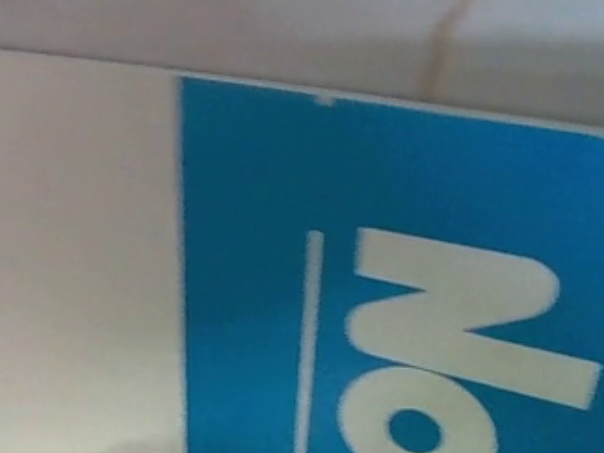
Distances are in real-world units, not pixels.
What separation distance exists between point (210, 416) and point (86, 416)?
2.4cm

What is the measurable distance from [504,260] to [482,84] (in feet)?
0.061

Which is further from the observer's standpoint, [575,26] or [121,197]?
[121,197]

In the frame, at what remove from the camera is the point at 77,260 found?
0.329ft

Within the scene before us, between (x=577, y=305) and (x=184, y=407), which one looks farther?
(x=184, y=407)

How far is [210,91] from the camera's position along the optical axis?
0.082 metres

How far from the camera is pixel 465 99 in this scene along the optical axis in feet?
0.242

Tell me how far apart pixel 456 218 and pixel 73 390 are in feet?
0.221

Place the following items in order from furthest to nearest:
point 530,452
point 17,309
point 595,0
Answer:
1. point 17,309
2. point 530,452
3. point 595,0

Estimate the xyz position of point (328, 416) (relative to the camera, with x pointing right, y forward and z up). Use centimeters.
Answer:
(0.3, 9.5, -2.5)

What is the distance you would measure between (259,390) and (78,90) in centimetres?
4.6

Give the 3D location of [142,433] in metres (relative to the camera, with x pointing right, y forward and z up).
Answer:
(-0.025, 0.110, -0.032)

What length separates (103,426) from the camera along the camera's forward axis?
0.369 ft

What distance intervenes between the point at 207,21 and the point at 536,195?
3.8cm

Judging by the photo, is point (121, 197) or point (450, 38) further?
point (121, 197)

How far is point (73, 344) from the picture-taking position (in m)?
0.107

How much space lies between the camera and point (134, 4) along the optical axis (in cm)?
8.1

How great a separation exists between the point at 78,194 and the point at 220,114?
0.083ft

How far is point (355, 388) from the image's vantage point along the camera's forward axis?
9.2cm

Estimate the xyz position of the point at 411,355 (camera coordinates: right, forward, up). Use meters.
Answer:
(0.012, 0.087, -0.015)

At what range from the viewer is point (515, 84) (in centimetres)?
7.2

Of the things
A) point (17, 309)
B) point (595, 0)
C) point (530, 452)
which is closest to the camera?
point (595, 0)

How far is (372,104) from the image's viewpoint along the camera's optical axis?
0.076 meters
